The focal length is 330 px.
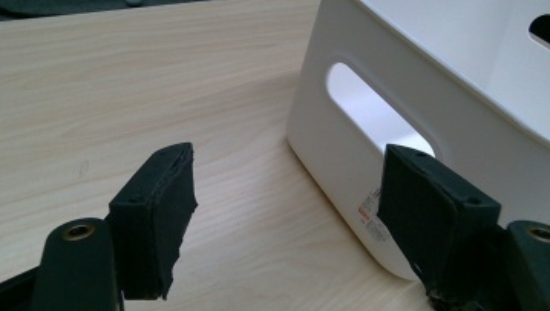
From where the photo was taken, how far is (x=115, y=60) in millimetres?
323

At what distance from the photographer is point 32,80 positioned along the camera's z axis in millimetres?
285

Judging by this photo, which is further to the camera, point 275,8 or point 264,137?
point 275,8

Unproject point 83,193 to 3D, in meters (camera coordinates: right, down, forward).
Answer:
(-0.136, 0.027, 0.229)

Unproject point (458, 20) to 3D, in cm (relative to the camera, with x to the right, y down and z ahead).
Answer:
(17.8, -13.1, 32.8)

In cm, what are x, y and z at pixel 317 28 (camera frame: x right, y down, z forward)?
(2.7, -8.0, 20.8)

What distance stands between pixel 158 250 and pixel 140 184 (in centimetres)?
1.6

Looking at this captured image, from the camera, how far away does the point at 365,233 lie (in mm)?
229

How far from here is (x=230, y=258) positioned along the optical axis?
8.77 inches

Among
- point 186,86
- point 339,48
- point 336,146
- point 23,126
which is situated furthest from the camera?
point 186,86

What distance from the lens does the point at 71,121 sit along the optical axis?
26.5 cm

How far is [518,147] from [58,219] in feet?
0.840

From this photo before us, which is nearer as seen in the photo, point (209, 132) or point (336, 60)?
point (336, 60)

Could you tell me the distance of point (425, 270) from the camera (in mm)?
78

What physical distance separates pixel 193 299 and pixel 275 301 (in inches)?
2.00

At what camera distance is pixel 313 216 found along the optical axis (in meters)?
0.256

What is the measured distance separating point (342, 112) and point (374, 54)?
45mm

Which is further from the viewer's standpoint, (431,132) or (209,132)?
(209,132)

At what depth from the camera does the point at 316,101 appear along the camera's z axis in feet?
0.753

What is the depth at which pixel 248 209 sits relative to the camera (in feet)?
0.816

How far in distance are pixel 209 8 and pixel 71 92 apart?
0.210 meters

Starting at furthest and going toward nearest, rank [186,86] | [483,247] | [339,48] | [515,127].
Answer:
1. [186,86]
2. [339,48]
3. [515,127]
4. [483,247]

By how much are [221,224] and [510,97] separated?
32.4cm
